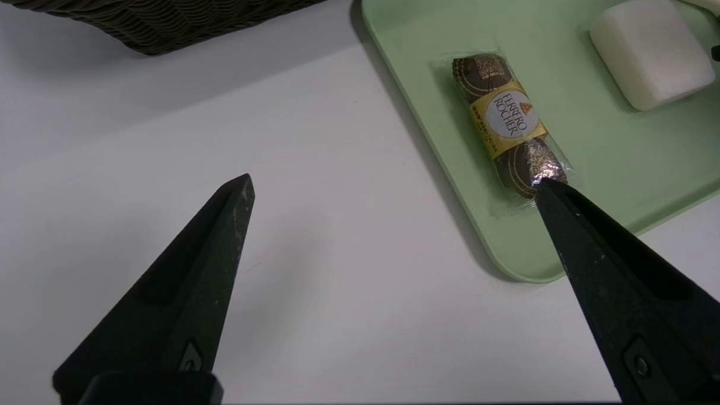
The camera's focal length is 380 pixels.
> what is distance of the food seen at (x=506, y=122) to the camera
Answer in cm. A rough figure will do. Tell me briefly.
Measured from the camera, the food seen at (x=506, y=122) is 26 centimetres away.
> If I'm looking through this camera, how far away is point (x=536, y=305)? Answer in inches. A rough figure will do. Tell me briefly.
The range from the camera to point (x=536, y=305) is 10 inches.
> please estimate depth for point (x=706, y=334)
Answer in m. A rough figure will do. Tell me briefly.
In this image, the depth of point (x=706, y=334) is roughly 0.07 metres.
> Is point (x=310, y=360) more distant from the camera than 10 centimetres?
yes
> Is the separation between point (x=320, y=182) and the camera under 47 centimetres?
yes
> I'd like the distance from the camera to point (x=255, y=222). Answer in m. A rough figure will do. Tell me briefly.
Point (x=255, y=222) has a depth from the camera of 0.26 metres.
